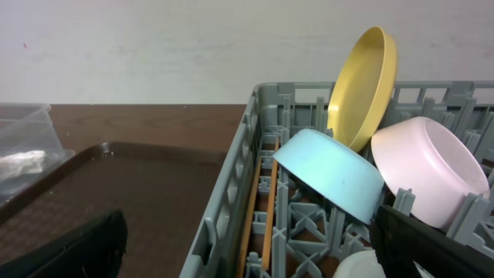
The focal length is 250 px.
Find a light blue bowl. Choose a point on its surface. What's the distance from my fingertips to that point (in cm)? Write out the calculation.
Where the fingertips would meet: at (244, 229), depth ≈ 9.5 cm
Light blue bowl: at (335, 171), depth ≈ 22.0 cm
Ahead = object depth − fingertip depth = 22.0 − 9.5 = 12.5 cm
Right of the fingertips ≈ 8.0 cm
Down from the fingertips ≈ -0.6 cm
Distance = √(ahead² + right² + down²) = √(12.5² + 8.0² + (-0.6)²) = 14.9 cm
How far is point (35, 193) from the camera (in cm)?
37.1
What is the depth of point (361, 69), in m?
0.374
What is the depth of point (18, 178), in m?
0.380
